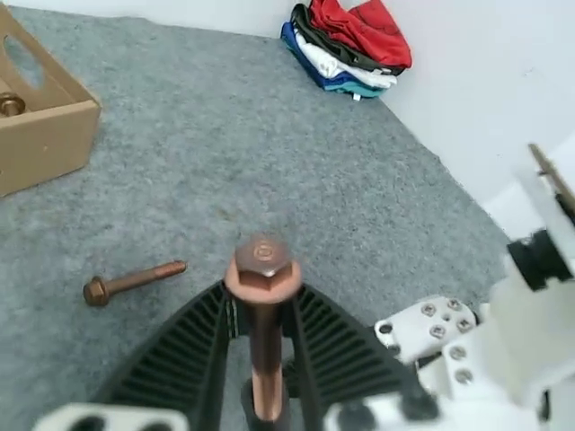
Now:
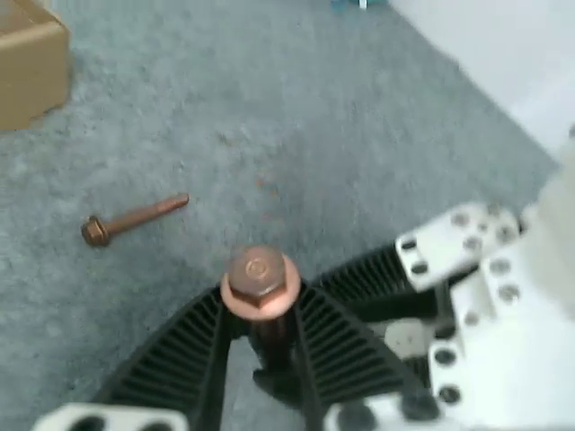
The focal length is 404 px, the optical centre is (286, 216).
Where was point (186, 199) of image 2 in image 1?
[183, 267]
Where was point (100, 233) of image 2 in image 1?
[101, 293]
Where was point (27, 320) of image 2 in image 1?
[20, 372]
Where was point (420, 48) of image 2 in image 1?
[405, 143]
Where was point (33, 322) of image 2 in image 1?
[25, 376]
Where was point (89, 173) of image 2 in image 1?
[96, 234]
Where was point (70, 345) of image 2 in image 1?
[57, 401]
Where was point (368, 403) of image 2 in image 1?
on the gripper
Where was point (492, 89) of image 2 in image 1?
[469, 185]
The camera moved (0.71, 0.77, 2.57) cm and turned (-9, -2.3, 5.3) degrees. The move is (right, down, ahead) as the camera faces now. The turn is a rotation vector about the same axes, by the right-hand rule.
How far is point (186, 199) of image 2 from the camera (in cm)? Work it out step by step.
Same point in image 1: (183, 267)
Lens distortion: small
With the camera's turn undone = (183, 267) rotated by (9, 2.3, -5.3) degrees = (203, 212)
Shift in x = 203 - 186 = 17 px
Pixels from centre = 203 - 286 = -83 px
Depth = (focal length · move right - pixels from centre · move ahead) / shift = (404 · 0.71 - (-83) · 2.57) / 17 = (286.84 - (-213.31)) / 17 = 500.15 / 17 = 29.4 cm
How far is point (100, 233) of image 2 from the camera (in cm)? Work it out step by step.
Same point in image 1: (101, 293)
Lens distortion: small
With the camera's turn undone = (101, 293) rotated by (9, 2.3, -5.3) degrees = (128, 243)
Shift in x = 128 - 100 = 28 px
Pixels from centre = 128 - 286 = -158 px
Depth = (focal length · move right - pixels from centre · move ahead) / shift = (404 · 0.71 - (-158) · 2.57) / 28 = (286.84 - (-406.06)) / 28 = 692.9 / 28 = 24.7 cm
